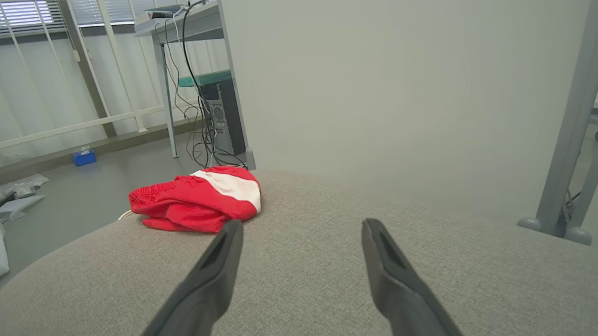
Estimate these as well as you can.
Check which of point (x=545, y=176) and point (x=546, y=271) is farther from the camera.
point (x=545, y=176)
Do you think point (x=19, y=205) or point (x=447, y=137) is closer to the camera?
point (x=447, y=137)
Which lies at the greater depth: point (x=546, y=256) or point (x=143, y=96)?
point (x=143, y=96)
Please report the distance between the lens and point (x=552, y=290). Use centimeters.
23.2
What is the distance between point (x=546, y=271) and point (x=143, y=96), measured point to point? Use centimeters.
247.9
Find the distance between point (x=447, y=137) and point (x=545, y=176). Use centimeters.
18.2
